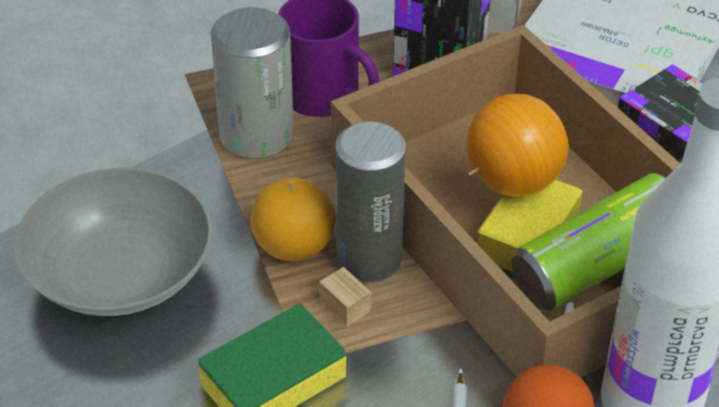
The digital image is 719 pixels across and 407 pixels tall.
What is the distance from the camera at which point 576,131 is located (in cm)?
126.1

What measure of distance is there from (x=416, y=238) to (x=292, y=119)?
184 millimetres

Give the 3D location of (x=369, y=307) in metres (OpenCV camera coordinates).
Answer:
(0.008, 0.082, 1.145)

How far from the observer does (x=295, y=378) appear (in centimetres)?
106.3

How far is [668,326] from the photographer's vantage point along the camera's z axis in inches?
38.46

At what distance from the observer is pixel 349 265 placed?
1159 mm

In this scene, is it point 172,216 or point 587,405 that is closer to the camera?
point 587,405

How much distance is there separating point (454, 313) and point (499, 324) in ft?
0.206

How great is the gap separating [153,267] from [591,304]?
0.358 m

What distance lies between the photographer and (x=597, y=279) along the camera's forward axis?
3.529 ft

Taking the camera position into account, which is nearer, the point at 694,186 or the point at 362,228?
the point at 694,186

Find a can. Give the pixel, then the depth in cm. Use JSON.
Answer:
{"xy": [581, 248], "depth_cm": 106.4}

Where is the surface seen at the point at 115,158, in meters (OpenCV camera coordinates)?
(-0.390, -0.073, 2.319)

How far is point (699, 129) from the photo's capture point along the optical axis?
2.918 feet

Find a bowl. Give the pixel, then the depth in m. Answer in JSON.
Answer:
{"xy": [113, 240], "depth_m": 1.200}

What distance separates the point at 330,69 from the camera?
1.277 meters

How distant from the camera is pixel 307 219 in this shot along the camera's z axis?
1147 millimetres

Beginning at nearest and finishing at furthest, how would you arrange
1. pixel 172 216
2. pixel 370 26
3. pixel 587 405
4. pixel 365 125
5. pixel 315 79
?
pixel 587 405, pixel 365 125, pixel 172 216, pixel 315 79, pixel 370 26

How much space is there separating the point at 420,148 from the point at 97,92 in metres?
1.260
